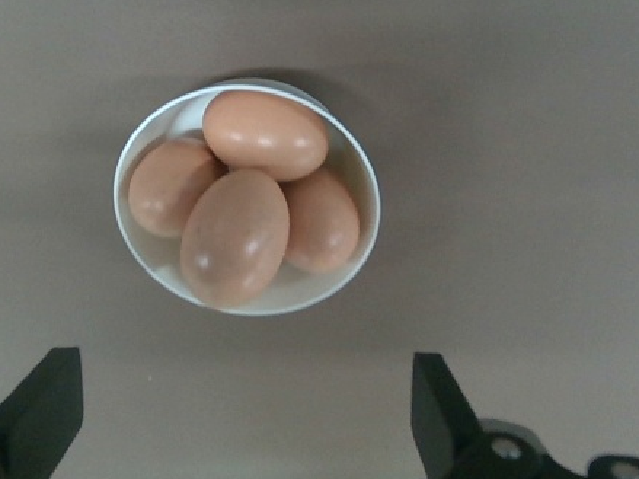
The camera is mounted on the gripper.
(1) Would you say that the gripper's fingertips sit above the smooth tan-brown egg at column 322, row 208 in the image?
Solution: no
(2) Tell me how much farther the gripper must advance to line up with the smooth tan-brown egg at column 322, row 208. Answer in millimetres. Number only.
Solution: 92
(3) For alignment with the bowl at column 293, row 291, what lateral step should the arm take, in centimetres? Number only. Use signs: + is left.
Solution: -1.4
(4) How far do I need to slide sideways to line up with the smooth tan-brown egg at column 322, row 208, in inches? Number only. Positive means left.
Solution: -1.0
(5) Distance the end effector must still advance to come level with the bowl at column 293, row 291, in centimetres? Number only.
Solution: 11.1
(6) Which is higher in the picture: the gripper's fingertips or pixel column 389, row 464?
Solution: the gripper's fingertips
